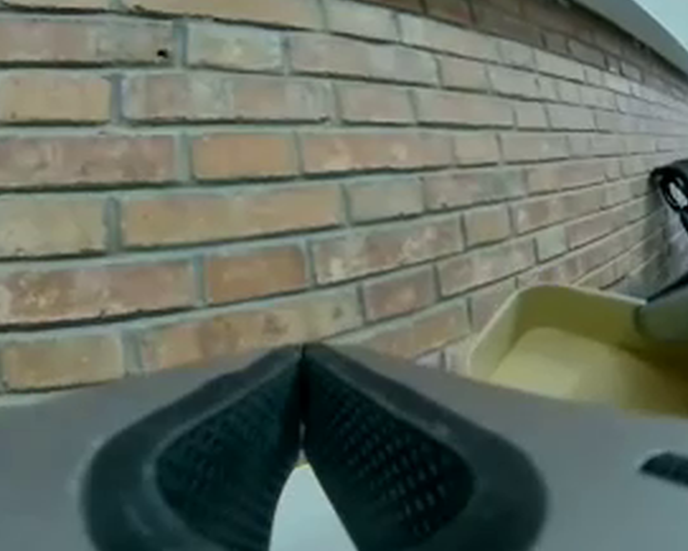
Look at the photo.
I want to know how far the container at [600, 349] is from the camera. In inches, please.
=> roughly 10.3 in
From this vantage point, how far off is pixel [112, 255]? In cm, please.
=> roughly 29.9 cm
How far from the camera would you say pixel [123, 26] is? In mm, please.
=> roughly 269 mm
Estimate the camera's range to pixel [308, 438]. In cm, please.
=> roughly 11.8 cm
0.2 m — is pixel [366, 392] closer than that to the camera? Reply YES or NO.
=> YES
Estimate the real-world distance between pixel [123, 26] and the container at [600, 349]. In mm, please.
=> roughly 482 mm
